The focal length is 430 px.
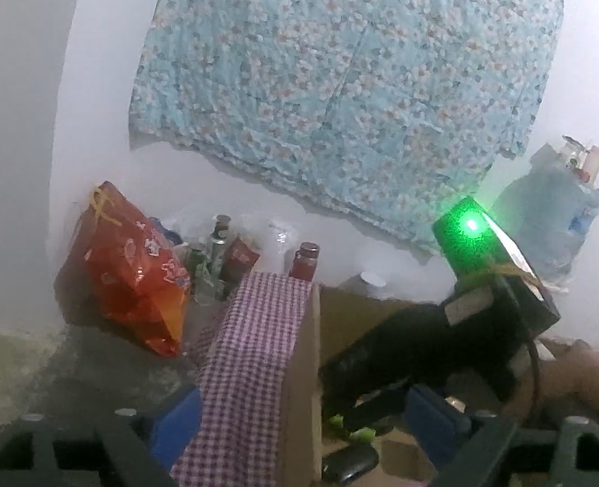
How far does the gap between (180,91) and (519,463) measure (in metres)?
1.432

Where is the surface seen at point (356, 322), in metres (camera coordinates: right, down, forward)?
(0.056, 0.078, 0.416)

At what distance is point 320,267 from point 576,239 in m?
0.962

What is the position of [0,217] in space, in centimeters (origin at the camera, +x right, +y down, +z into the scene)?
(-71.0, -8.3, 84.1)

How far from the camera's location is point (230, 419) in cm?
34.8

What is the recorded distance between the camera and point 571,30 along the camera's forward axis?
1231mm

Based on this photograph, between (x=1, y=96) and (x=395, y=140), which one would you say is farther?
(x=395, y=140)

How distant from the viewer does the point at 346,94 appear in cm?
134.9

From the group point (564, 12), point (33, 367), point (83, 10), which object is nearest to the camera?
point (83, 10)

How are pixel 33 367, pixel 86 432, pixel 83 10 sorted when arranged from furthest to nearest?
pixel 33 367, pixel 83 10, pixel 86 432

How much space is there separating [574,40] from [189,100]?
1.422 meters

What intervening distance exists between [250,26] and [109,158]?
60.2 centimetres

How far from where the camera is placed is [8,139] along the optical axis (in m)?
0.783

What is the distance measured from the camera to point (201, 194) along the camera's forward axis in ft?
4.816

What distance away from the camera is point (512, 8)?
1208 mm

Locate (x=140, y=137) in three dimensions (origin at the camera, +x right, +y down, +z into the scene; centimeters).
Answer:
(-53.7, -37.0, 136.4)

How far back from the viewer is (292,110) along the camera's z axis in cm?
136.8

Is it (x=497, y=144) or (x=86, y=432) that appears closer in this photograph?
(x=86, y=432)

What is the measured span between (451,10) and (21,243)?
4.749ft

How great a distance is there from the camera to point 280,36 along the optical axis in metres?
1.269

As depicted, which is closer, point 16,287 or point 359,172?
point 16,287

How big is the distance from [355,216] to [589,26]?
1229mm

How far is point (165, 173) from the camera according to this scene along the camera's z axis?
1.426 metres
